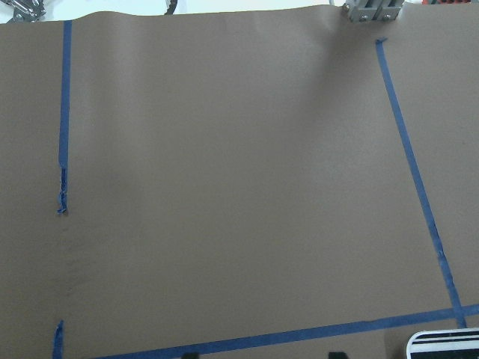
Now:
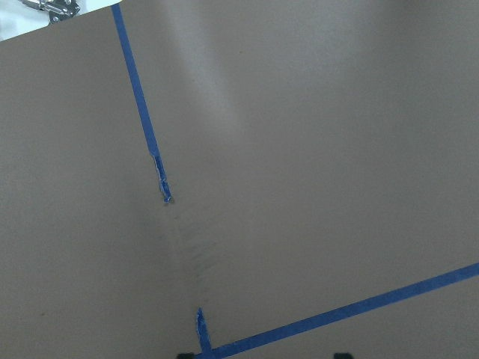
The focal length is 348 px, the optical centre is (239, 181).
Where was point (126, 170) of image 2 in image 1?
[31, 174]
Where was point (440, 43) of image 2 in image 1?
[342, 126]
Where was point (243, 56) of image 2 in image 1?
[170, 96]
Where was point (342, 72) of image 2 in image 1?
[252, 131]
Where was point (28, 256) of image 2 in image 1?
out of view
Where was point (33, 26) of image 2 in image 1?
out of view
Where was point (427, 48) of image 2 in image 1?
[330, 128]
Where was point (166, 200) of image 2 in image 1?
[60, 211]
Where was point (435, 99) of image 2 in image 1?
[325, 174]
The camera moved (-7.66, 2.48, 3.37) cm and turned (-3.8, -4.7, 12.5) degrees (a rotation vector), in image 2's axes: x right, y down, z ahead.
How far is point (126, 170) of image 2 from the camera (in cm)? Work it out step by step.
In image 1: (31, 174)
Lens distortion: small
With the camera's turn undone = (31, 174) rotated by (3.8, 4.7, -12.5) degrees = (69, 192)
Shift in x = 69 - 126 = -57 px
Pixels from centre = 69 - 239 = -170 px
Depth = (focal length * move right - pixels from centre * move ahead) / shift = (348 * (-7.66) - (-170) * 3.37) / (-57) = (-2665.68 - (-572.9)) / (-57) = -2092.78 / (-57) = 36.7 cm
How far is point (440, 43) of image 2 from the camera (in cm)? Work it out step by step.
In image 1: (342, 126)
Lens distortion: small
With the camera's turn undone = (342, 126) rotated by (3.8, 4.7, -12.5) degrees = (358, 75)
Shift in x = 358 - 440 = -82 px
Pixels from centre = 358 - 239 = 119 px
Depth = (focal length * move right - pixels from centre * move ahead) / shift = (348 * (-7.66) - 119 * 3.37) / (-82) = (-2665.68 - 401.03) / (-82) = -3066.71 / (-82) = 37.4 cm
